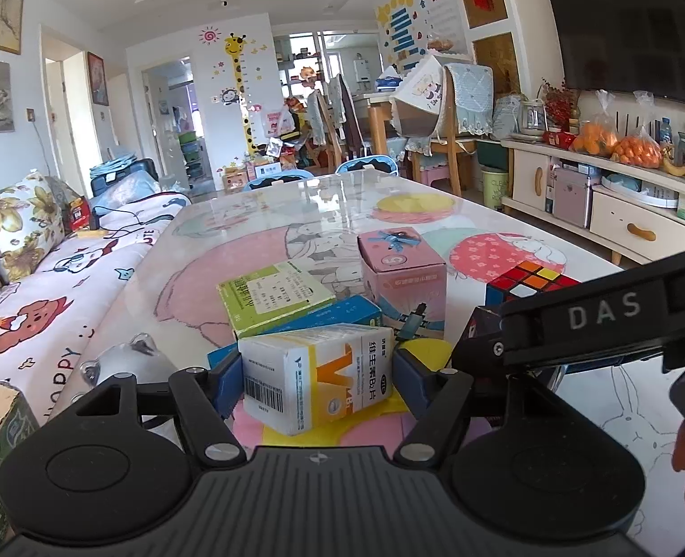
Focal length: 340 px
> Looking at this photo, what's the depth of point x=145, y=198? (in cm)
136.2
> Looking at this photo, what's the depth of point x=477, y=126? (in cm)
157.5
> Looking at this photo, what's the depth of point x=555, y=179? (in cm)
115.0
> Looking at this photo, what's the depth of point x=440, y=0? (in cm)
166.8
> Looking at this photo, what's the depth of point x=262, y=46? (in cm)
312.5
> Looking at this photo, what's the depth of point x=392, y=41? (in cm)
248.2
